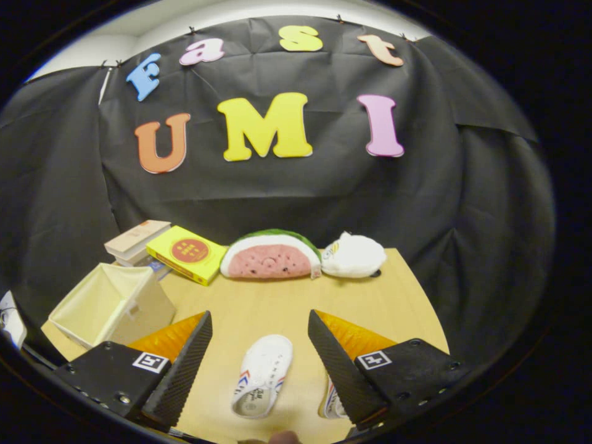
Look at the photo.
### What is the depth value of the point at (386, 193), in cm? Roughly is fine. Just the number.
78

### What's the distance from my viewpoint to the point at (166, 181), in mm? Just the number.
789

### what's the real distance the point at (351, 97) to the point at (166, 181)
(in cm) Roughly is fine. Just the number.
95

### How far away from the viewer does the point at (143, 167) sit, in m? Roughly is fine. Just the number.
0.76

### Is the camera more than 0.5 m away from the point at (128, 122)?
Yes

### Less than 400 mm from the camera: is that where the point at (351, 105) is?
No

